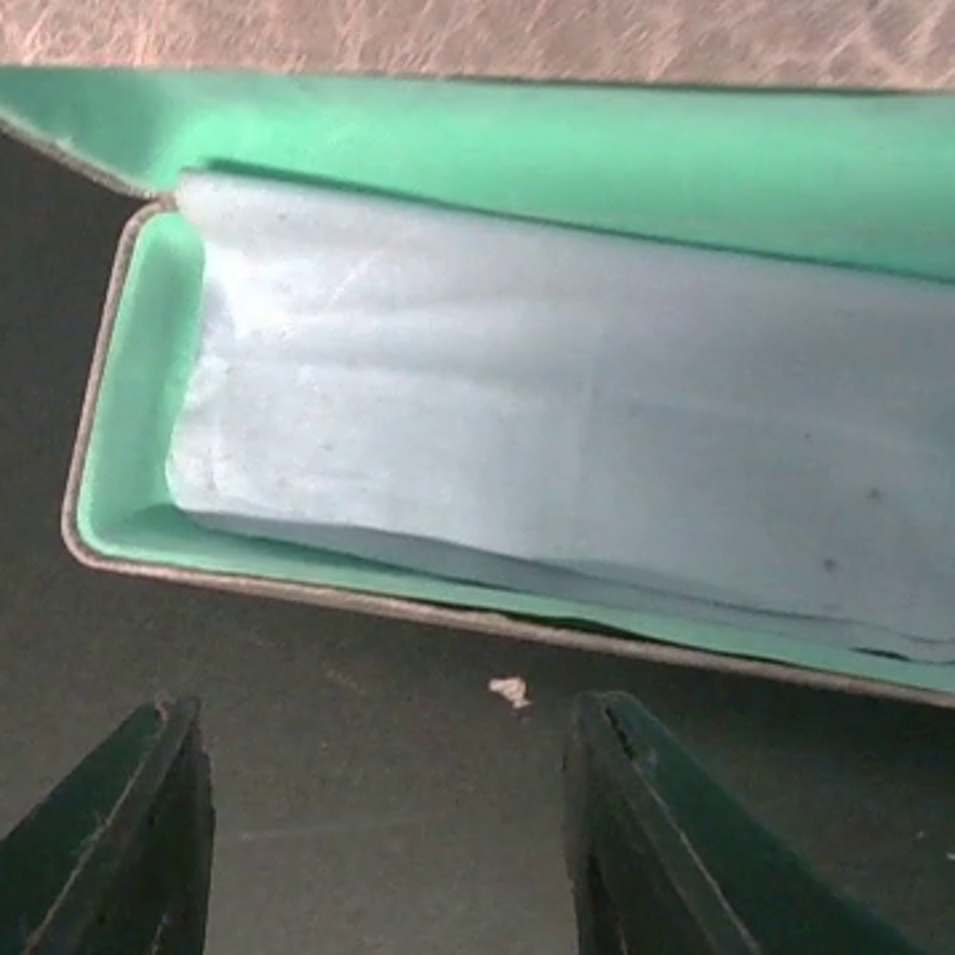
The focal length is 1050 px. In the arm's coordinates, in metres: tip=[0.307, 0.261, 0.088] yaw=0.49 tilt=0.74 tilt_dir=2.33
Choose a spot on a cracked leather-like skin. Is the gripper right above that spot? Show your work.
Cracked leather-like skin: at (916, 4)
Going straight down, the gripper lands at: (498, 711)
Error right in the picture ~ 0.052 m
Error up in the picture ~ 0.066 m
Picture right, in the arm's axes = (cos(yaw), sin(yaw)) = (cos(0.49), sin(0.49)) = (0.882, 0.471)
Picture up, in the arm's axes = (-sin(yaw), cos(yaw)) = (-0.471, 0.882)
Move = error right * picture right + error up * picture up = 0.052 * (0.882, 0.471) + 0.066 * (-0.471, 0.882) = (0.015, 0.083) m
Target = tip + move = (0.307, 0.261) + (0.015, 0.083) = (0.322, 0.344) m
Distance to move = sqrt(0.015**2 + 0.083**2) = 0.084 m
Lined up (within 0.02 m)? 0.084 >= 0.02, so no
